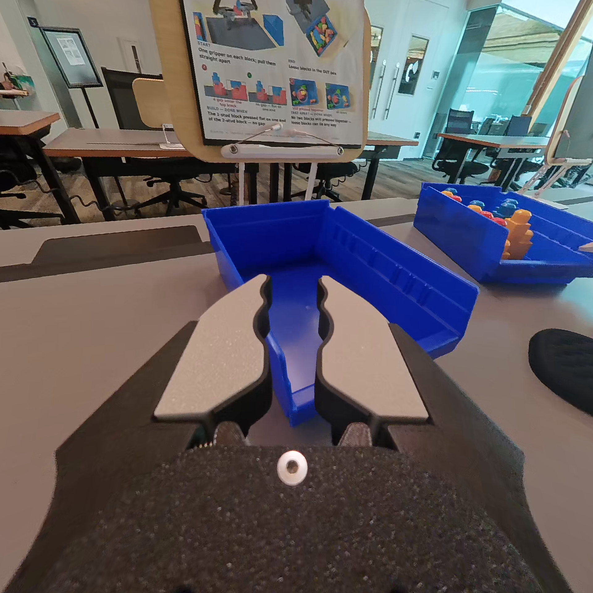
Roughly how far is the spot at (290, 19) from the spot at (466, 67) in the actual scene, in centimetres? 676.7
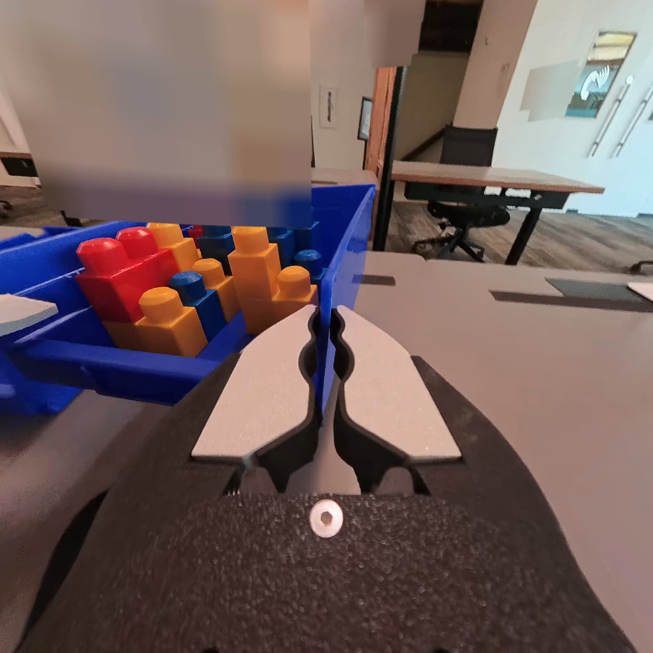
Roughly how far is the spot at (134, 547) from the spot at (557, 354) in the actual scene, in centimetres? 53.6
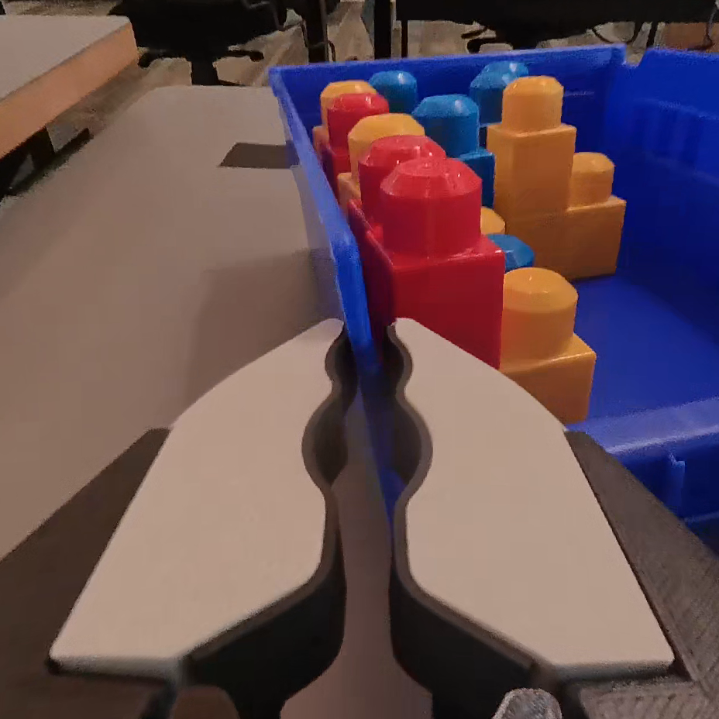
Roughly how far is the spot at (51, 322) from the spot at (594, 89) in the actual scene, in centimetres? 33.2
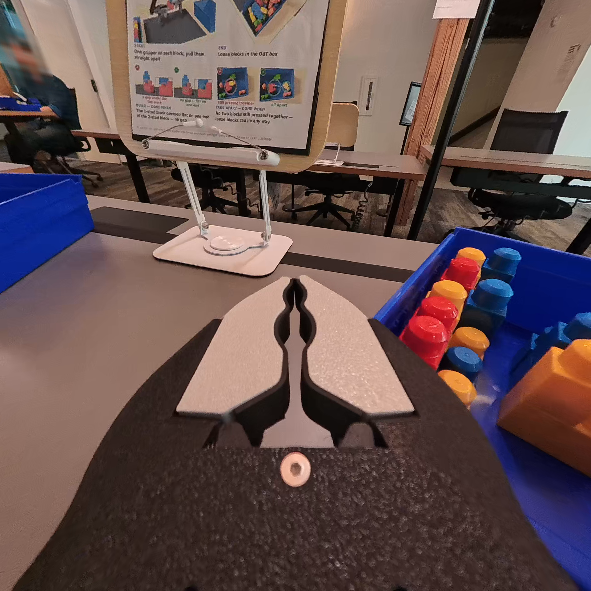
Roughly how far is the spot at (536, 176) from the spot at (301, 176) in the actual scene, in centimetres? 141.1
